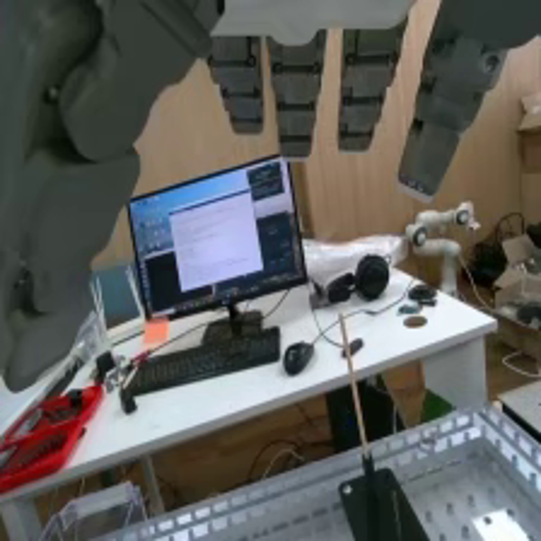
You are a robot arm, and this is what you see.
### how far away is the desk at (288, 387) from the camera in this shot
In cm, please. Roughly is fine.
About 75 centimetres

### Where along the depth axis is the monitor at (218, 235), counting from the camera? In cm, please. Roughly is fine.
About 104 centimetres

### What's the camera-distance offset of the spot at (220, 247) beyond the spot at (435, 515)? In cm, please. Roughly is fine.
About 70 centimetres

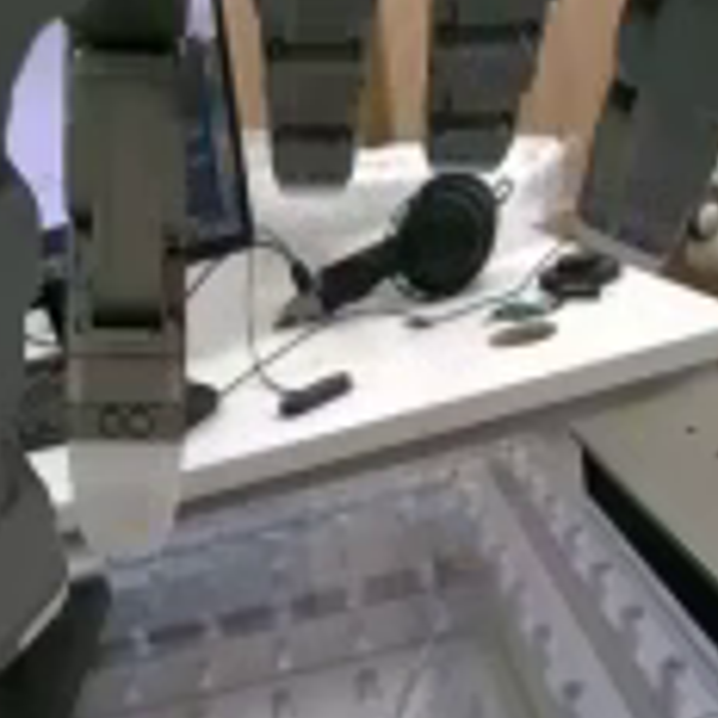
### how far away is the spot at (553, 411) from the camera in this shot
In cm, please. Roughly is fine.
About 67 centimetres

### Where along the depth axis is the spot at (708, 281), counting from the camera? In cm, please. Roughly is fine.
About 263 centimetres

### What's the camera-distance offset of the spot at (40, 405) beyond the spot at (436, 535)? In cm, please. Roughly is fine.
About 53 centimetres

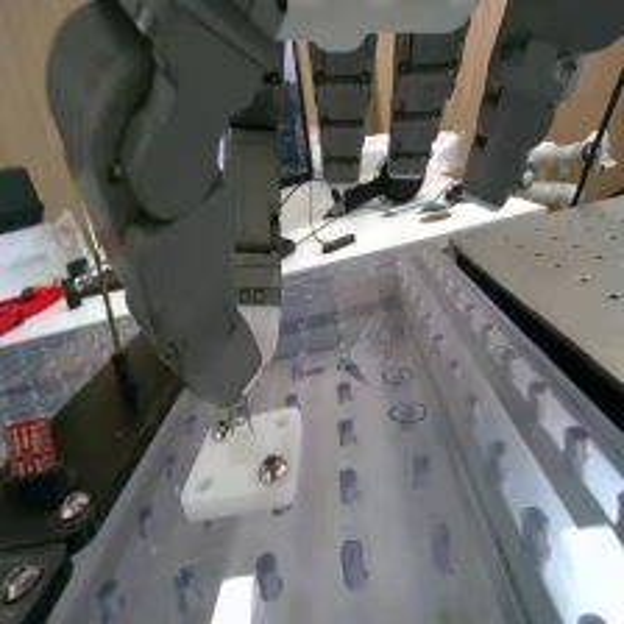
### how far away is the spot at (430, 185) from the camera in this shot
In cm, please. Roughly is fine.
About 96 centimetres

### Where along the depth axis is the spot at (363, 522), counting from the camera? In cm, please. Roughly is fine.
About 11 centimetres

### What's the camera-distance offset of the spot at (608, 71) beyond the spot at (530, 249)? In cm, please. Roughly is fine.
About 203 centimetres

